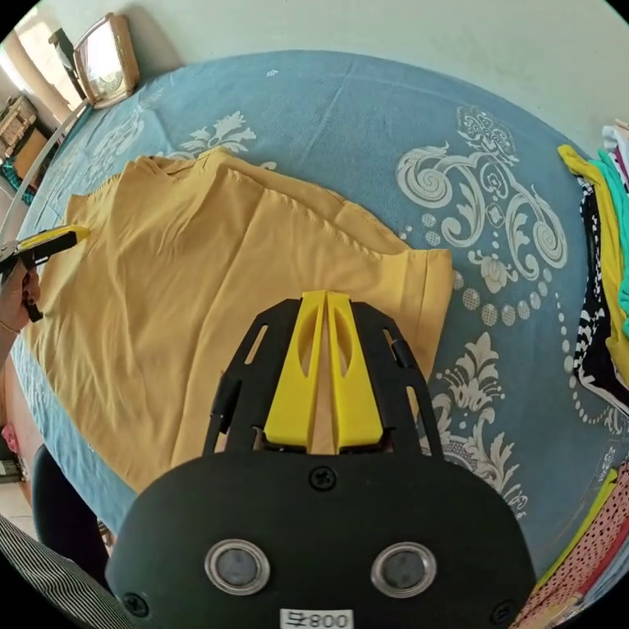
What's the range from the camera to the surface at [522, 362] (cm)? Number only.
18.9
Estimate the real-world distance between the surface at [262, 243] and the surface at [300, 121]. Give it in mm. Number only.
230
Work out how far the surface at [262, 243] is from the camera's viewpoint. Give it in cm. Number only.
23.8
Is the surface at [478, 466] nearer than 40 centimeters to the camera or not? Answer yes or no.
yes
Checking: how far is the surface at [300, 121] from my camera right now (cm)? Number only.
28.1
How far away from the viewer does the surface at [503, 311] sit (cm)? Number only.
20.2
